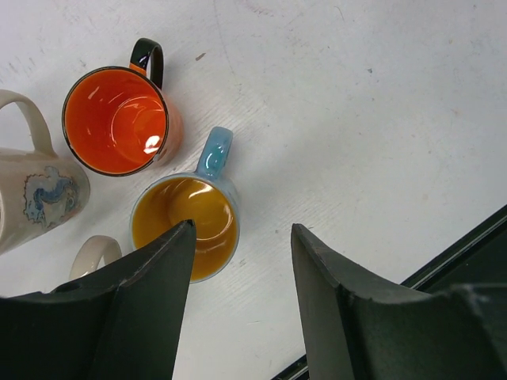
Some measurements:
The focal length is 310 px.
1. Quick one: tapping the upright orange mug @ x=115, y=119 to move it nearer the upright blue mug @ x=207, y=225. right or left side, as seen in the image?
left
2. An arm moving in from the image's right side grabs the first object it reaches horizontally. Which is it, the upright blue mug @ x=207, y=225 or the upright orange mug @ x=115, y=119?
the upright blue mug
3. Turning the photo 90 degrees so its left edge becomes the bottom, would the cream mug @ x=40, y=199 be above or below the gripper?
below
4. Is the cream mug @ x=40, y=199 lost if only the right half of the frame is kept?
yes
